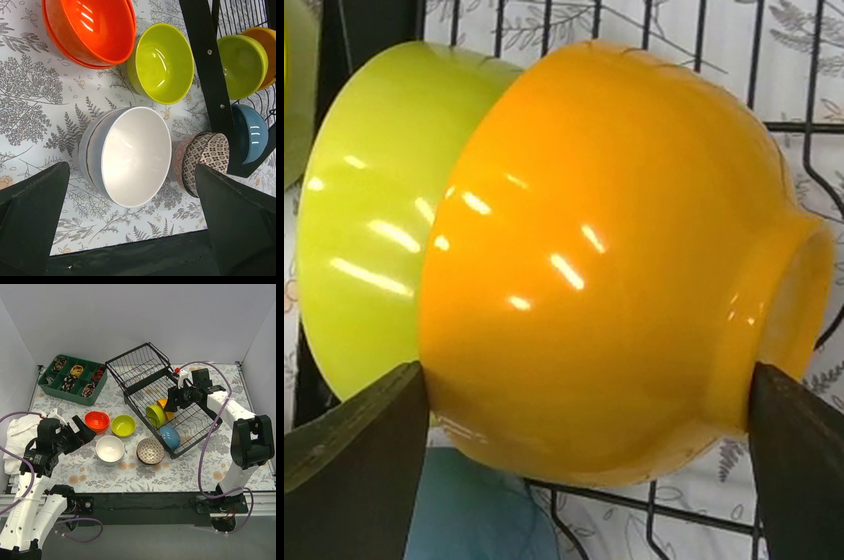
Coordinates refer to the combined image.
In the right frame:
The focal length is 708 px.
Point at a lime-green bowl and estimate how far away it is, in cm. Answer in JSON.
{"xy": [361, 237], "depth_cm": 15.2}
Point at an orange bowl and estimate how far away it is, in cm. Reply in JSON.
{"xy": [613, 246], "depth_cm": 12.5}
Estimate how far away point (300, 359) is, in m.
0.30
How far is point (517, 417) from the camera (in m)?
0.13
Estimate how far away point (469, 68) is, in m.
0.17
